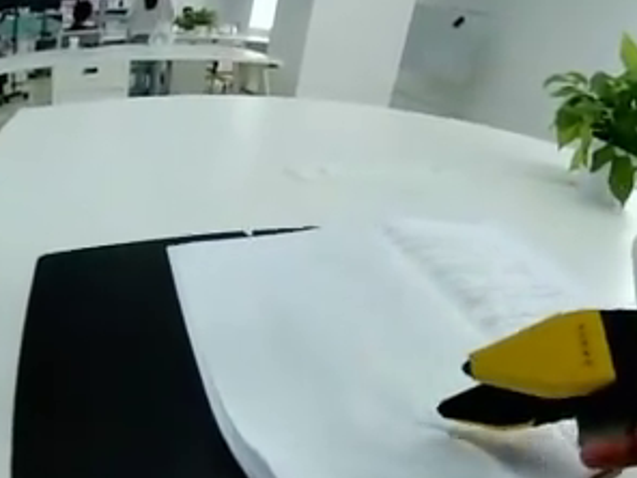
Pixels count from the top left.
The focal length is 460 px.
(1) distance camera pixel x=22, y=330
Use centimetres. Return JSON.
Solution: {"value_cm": 24.8}
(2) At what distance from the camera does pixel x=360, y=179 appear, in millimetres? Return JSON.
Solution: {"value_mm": 592}
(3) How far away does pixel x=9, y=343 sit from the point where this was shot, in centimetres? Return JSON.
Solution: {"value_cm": 23.5}
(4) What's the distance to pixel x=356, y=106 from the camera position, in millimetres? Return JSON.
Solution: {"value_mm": 1183}
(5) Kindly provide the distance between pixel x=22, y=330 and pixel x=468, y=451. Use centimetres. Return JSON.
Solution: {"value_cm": 28.3}
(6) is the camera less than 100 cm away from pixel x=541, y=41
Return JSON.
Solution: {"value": false}
